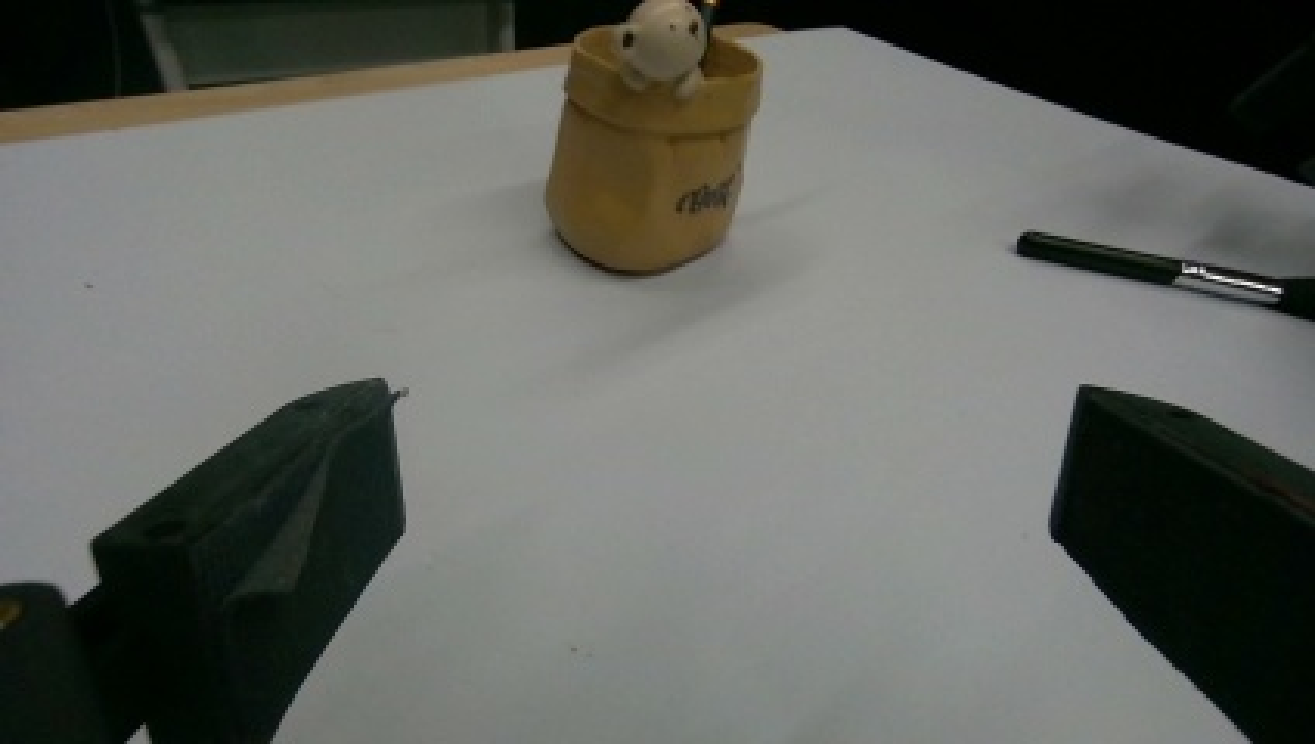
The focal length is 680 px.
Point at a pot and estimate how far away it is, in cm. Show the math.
Pixel: (652, 165)
Edges: (559, 134), (742, 168)
Size in the image = √((742 − 559)² + (168 − 134)²) = 186 px
Actual size ≈ 7.4 cm
Distance from the camera = focal length × actual size / size in the image = 680 × 7.4 / 186 = 27.1 cm
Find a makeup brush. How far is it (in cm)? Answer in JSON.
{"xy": [1158, 268], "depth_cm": 32.1}
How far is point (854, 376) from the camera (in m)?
0.247
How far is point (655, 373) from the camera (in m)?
0.234
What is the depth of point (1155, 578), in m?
0.075
